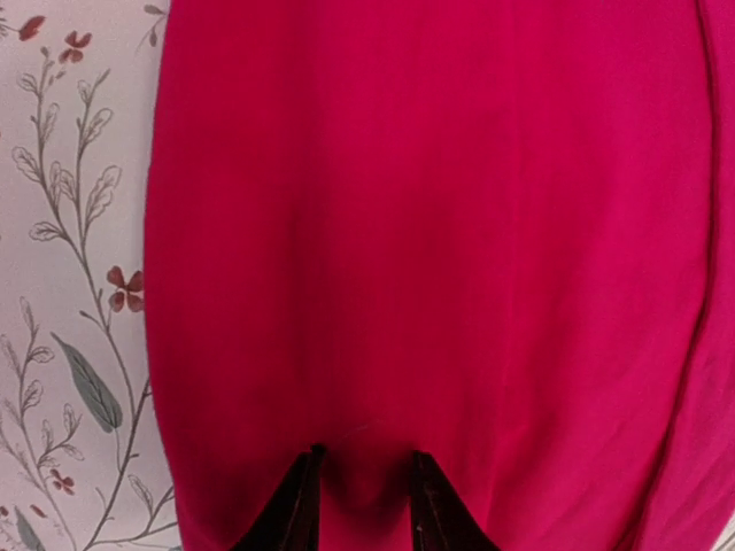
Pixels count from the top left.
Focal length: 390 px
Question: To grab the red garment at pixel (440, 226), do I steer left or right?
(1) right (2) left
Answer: (1) right

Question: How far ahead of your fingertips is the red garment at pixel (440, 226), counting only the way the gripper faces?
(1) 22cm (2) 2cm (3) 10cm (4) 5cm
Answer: (2) 2cm

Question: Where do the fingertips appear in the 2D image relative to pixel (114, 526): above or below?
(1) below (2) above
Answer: (2) above

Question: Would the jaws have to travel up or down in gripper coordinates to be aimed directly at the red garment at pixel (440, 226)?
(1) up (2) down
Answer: (1) up

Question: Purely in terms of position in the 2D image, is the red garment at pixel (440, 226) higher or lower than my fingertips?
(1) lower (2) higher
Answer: (2) higher

